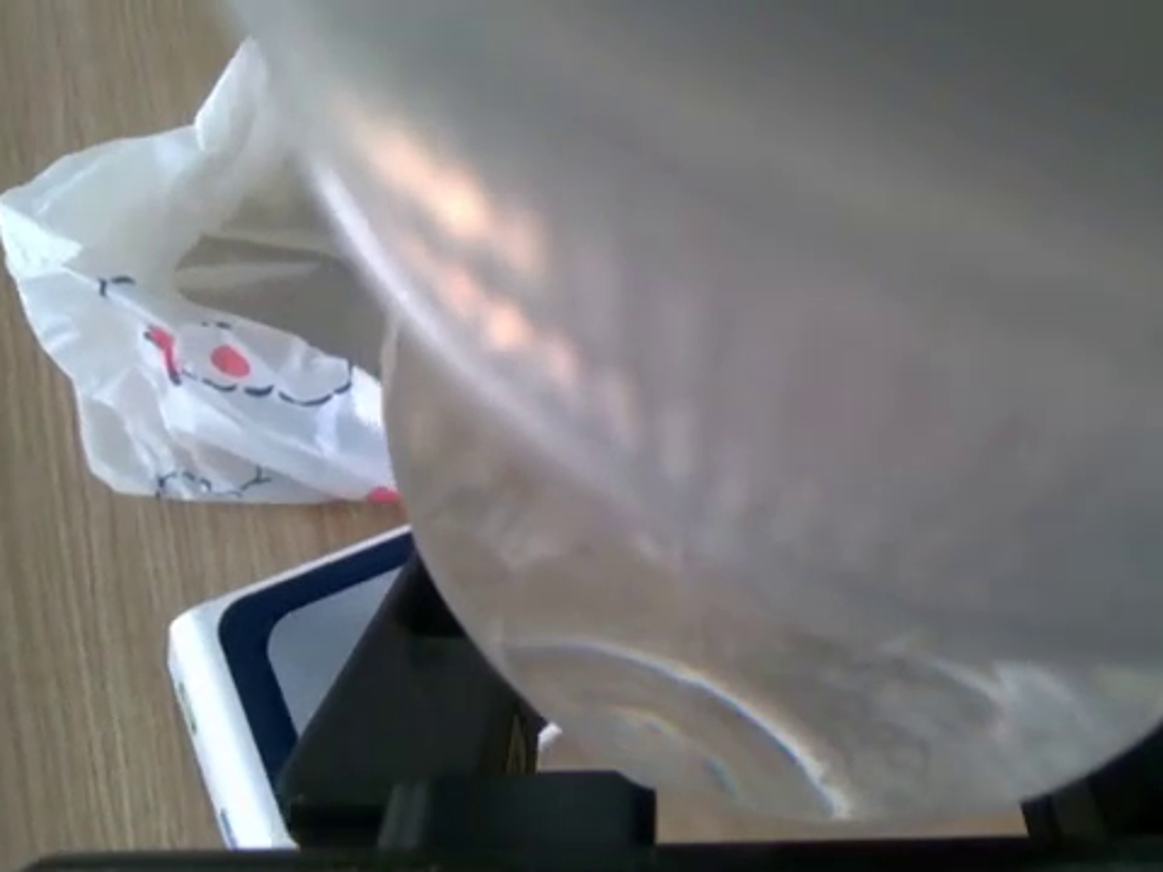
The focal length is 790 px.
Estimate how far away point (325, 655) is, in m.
0.265
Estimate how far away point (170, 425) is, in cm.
30.3
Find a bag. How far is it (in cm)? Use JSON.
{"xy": [175, 262], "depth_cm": 32.7}
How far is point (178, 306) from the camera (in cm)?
29.7
